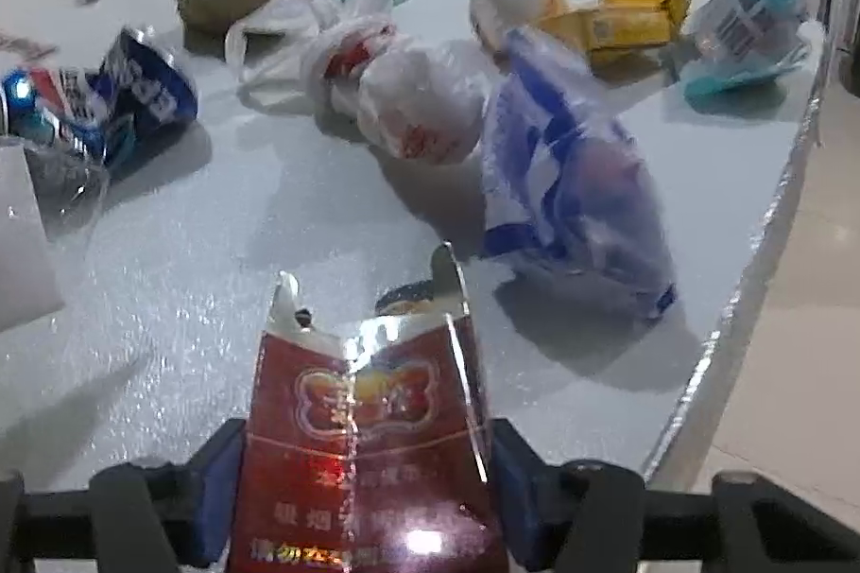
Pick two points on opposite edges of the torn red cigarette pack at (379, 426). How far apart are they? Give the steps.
Actual size ~ 4.5 cm
Edge pixels: (244, 443), (483, 413)
Size in pixels = sqrt((483 - 244)**2 + (443 - 413)**2) = 241 px
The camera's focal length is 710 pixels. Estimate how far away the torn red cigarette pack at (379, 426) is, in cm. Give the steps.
Distance = focal length * actual size / size in pixels = 710 * 4.5 / 241 = 13.3 cm
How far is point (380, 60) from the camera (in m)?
0.289
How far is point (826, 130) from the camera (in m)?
1.775
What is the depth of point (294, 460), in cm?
12.6
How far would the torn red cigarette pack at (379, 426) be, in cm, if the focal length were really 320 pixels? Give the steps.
Distance = focal length * actual size / size in pixels = 320 * 4.5 / 241 = 6.0 cm
